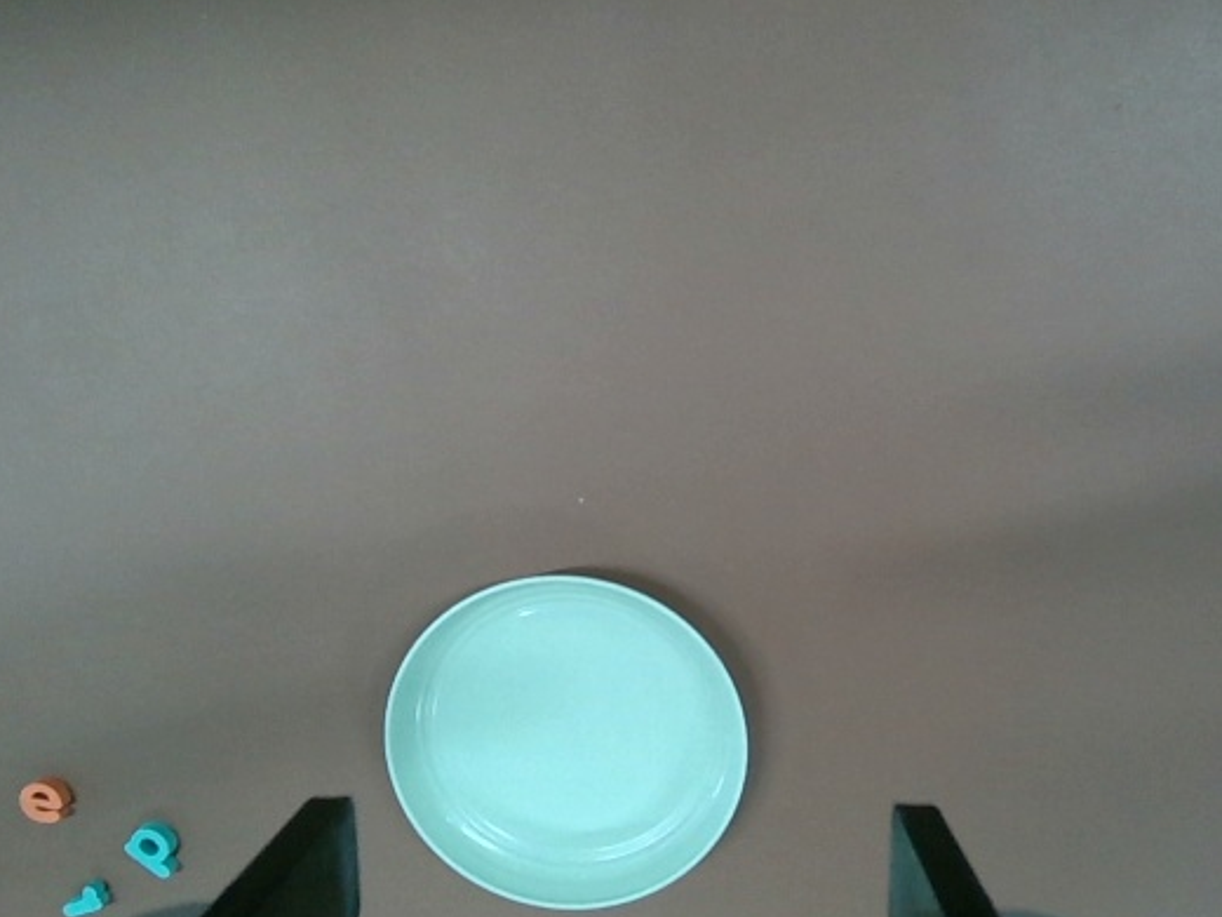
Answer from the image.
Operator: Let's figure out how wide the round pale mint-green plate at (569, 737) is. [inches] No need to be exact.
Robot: 8 in.
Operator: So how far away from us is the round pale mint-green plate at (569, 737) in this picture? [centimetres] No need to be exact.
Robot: 51 cm.
